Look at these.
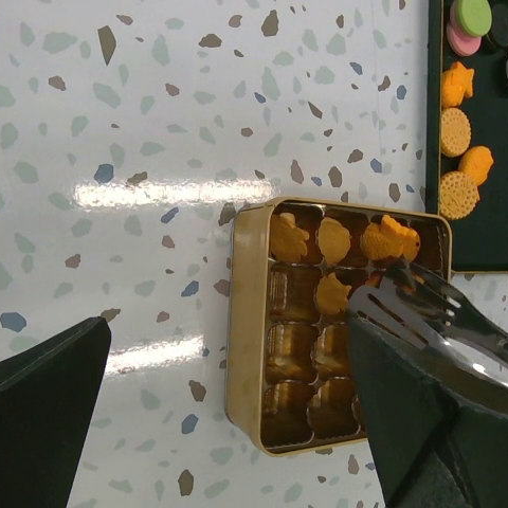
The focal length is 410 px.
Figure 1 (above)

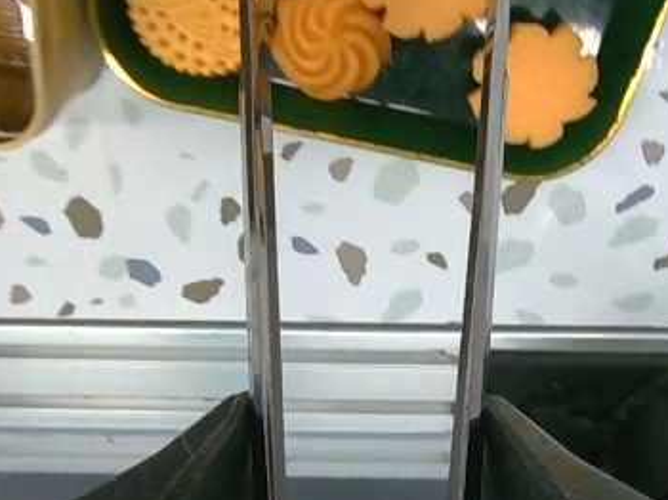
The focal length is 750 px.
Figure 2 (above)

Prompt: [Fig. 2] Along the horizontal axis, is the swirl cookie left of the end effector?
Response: yes

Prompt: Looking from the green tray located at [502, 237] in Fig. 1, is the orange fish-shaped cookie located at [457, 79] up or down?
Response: up

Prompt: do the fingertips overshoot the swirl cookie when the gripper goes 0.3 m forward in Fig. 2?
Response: yes

